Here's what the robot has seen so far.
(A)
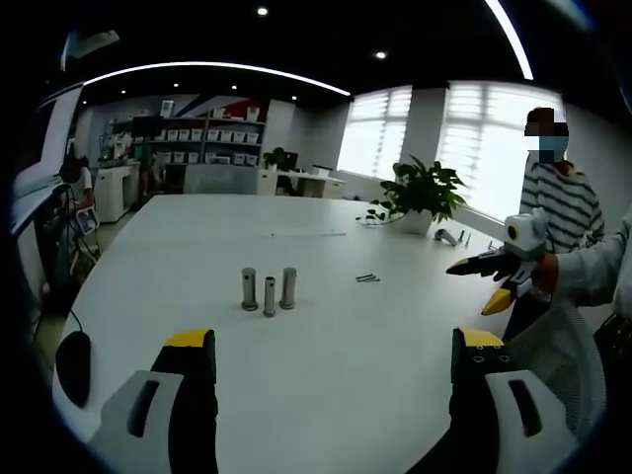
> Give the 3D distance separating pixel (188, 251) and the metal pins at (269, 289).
27.0 cm
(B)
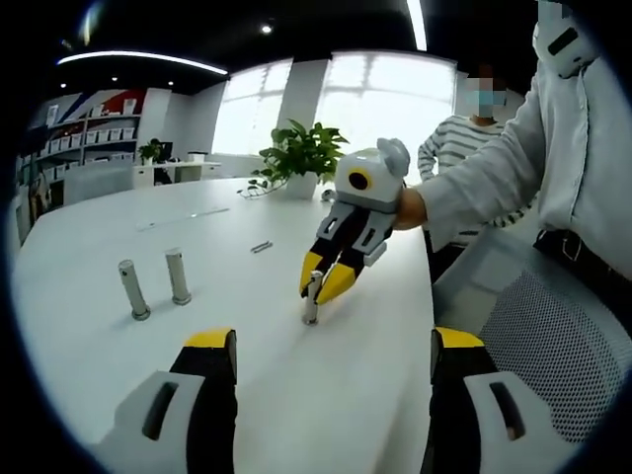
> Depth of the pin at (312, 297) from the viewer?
20.6 cm
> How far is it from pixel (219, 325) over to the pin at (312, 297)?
10.6 cm
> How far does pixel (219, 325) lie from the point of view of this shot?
18.4 cm
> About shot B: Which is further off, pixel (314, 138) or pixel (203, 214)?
Pixel (314, 138)
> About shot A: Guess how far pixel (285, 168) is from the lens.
356.6 cm
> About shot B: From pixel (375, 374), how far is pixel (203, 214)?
54.7 cm
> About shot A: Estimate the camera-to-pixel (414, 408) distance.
16.7 cm
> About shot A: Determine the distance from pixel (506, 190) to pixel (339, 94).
425.2 cm
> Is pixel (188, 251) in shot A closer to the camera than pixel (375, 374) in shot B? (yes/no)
No
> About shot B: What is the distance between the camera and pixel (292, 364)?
16.4 cm
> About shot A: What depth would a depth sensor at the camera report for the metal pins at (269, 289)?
26.8 cm
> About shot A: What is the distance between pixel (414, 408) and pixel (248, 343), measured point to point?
21.8 cm
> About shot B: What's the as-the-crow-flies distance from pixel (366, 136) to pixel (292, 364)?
267.6 cm
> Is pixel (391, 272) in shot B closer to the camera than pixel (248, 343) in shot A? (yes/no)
No
